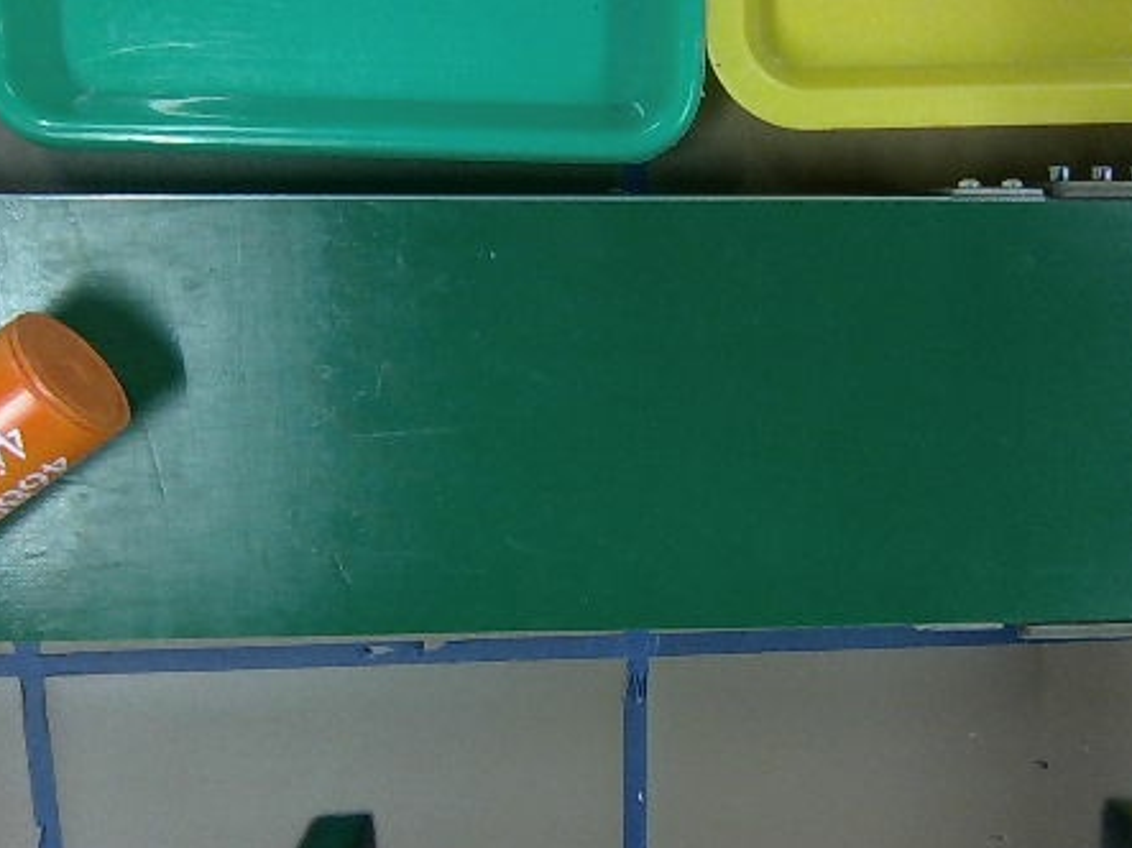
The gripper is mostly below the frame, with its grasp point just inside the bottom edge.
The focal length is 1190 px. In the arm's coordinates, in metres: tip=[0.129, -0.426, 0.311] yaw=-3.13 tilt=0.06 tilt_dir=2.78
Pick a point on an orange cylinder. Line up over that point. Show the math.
Orange cylinder: pixel (1, 425)
Where the gripper would land: (639, 481)
Gap right in the image ≈ -0.196 m
Gap up in the image ≈ 0.029 m
Image right, in the arm's axes = (cos(yaw), sin(yaw)) = (cos(-3.13), sin(-3.13)) = (-1.000, -0.012)
Image up, in the arm's axes = (-sin(yaw), cos(yaw)) = (0.012, -1.000)
Move = gap right × image right + gap up × image up = -0.196 × (-1.000, -0.012) + 0.029 × (0.012, -1.000) = (0.196, -0.027) m
New position = tip + move = (0.129, -0.426) + (0.196, -0.027) = (0.325, -0.453) m
Distance to move = √(0.196² + (-0.027)²) = 0.198 m
Lined up already (within 0.02 m)? 0.198 ≥ 0.02, so no
